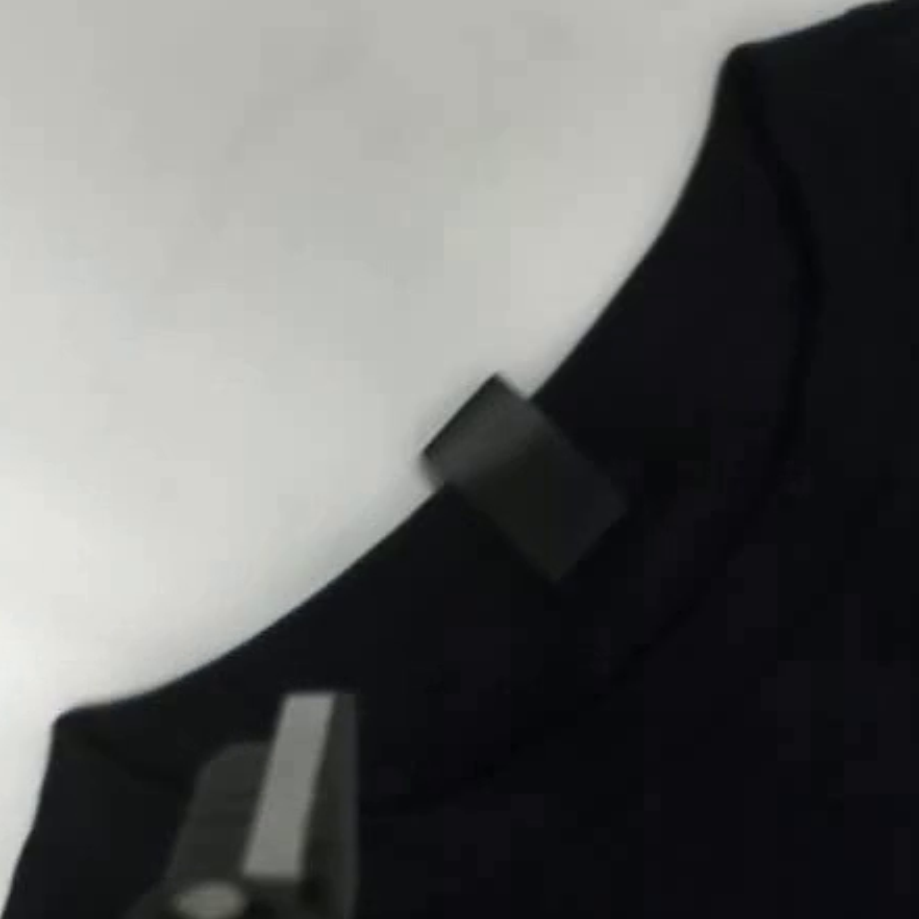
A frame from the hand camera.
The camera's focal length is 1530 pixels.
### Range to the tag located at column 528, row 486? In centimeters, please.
30.5cm

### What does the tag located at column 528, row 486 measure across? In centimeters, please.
2.3cm

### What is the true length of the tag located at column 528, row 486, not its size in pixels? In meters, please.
0.040m

